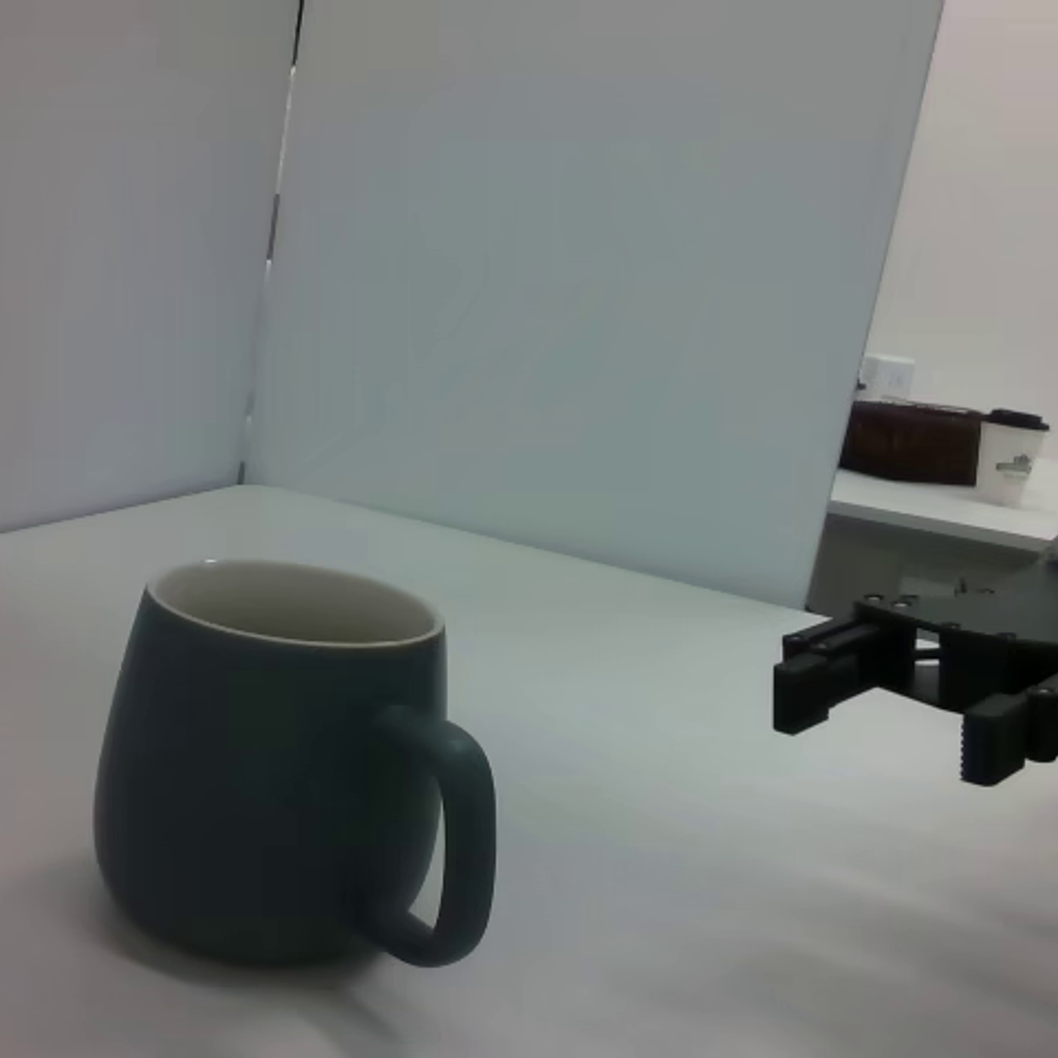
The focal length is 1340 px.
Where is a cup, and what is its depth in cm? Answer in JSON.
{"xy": [285, 754], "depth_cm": 32.8}
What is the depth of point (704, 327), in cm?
88.5
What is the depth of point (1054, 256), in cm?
246.0
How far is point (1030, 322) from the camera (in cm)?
249.6
